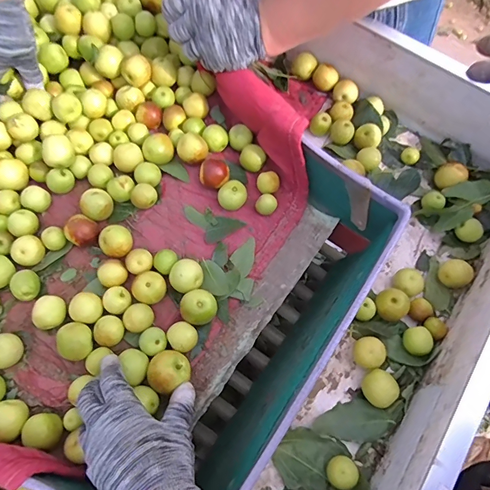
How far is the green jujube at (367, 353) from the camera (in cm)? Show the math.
Endpoints: (352, 353), (386, 353)
Real size ≈ 3.7 cm
Apparent size = 386 − 352 = 34 px
Focal length ≈ 390 px
Distance from the camera = focal length × real size / apparent size = 390 × 3.7 / 34 = 42.4 cm
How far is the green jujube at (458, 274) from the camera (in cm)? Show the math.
Endpoints: (437, 274), (474, 274)
Real size ≈ 4.4 cm
Apparent size = 474 − 437 = 37 px
Distance from the camera = focal length × real size / apparent size = 390 × 4.4 / 37 = 46.4 cm
